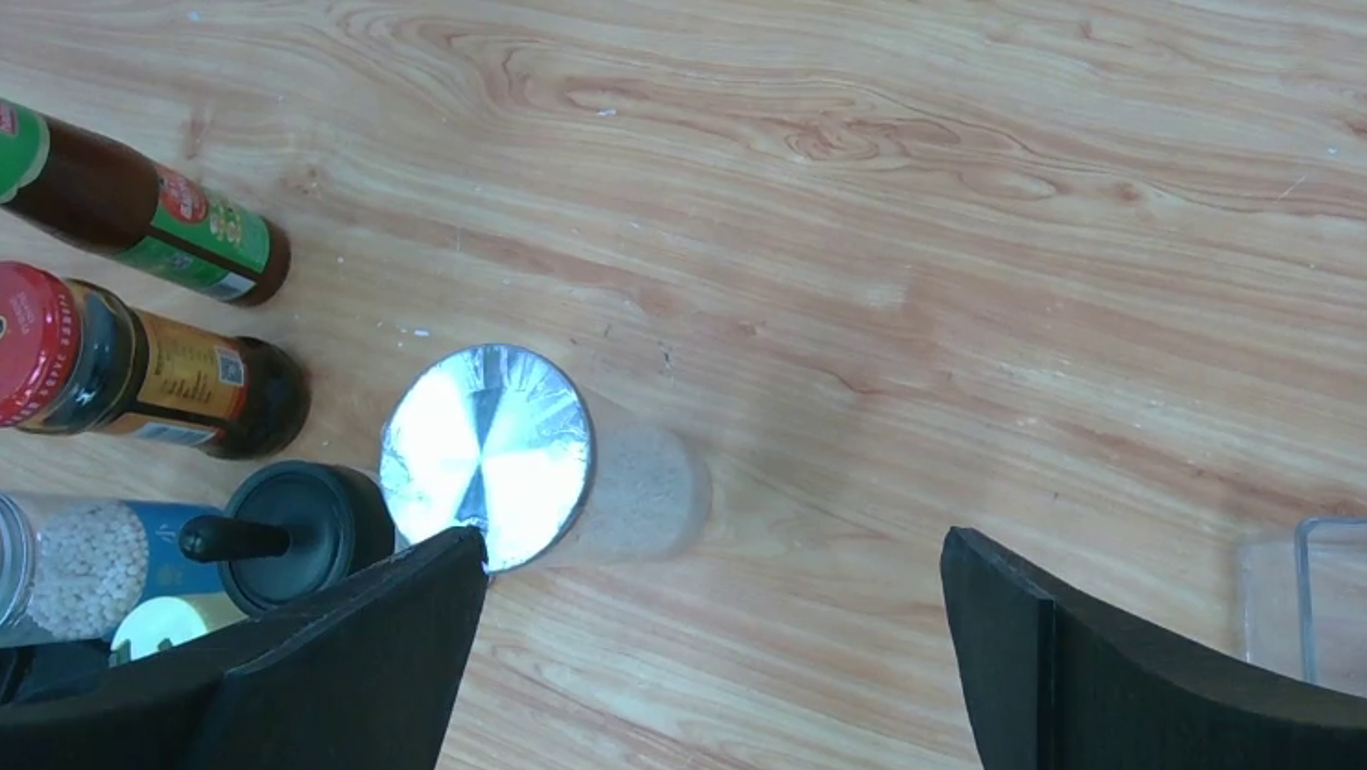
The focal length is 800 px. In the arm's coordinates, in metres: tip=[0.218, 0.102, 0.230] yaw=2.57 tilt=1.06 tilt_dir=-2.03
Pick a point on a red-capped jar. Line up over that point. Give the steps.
Red-capped jar: pixel (83, 364)
Where the gripper would land: (825, 568)
Gap right in the picture ≈ -0.279 m
Gap up in the picture ≈ 0.077 m
Picture right, in the arm's axes = (cos(yaw), sin(yaw)) = (cos(2.57), sin(2.57)) = (-0.841, 0.541)
Picture up, in the arm's axes = (-sin(yaw), cos(yaw)) = (-0.541, -0.841)
Move = gap right · picture right + gap up · picture up = -0.279 · (-0.841, 0.541) + 0.077 · (-0.541, -0.841) = (0.193, -0.216) m
Goal = tip + move = (0.218, 0.102) + (0.193, -0.216) = (0.411, -0.114) m
Distance to move = √(0.193² + (-0.216)²) = 0.290 m
Lined up already (within 0.02 m)? 0.290 ≥ 0.02, so no
